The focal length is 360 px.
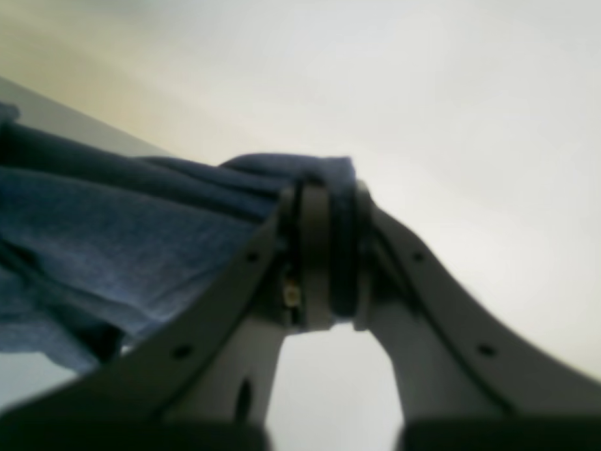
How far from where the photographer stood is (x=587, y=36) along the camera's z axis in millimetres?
314

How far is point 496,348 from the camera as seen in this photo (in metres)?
0.056

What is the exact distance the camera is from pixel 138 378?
56 mm

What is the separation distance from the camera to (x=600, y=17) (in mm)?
301

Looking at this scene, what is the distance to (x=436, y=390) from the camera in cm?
6.5

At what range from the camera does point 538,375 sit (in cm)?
5.1

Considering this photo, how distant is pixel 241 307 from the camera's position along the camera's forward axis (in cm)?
7.2

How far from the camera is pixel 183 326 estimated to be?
2.67 inches

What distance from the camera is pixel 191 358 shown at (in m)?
0.060
